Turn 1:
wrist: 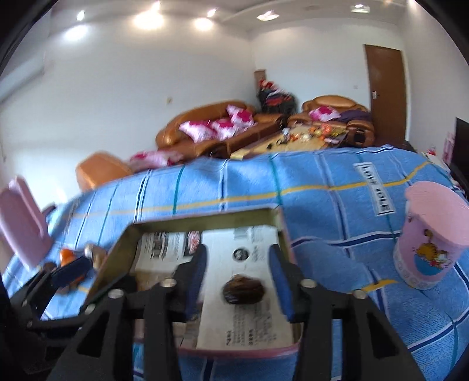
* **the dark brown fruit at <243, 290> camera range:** 142 millimetres
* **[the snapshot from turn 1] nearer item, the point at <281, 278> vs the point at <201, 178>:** The point at <281, 278>
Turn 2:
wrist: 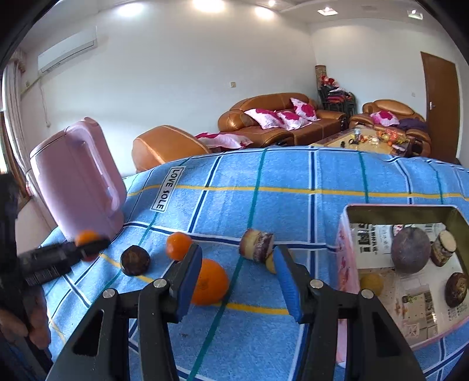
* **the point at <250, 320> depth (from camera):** 129 millimetres
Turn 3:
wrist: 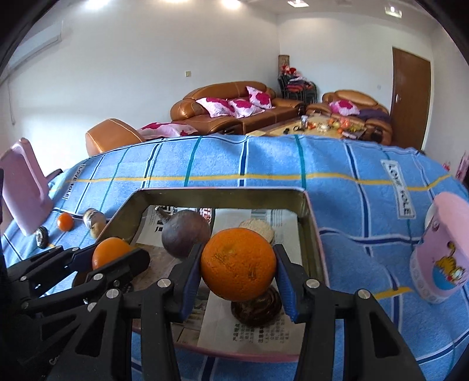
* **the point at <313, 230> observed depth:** 135 millimetres
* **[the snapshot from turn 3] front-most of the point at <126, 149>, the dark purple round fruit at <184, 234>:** The dark purple round fruit at <184, 234>
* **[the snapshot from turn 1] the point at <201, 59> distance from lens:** 2408 millimetres
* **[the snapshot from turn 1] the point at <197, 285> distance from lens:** 83 millimetres
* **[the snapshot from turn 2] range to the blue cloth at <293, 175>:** 243 millimetres
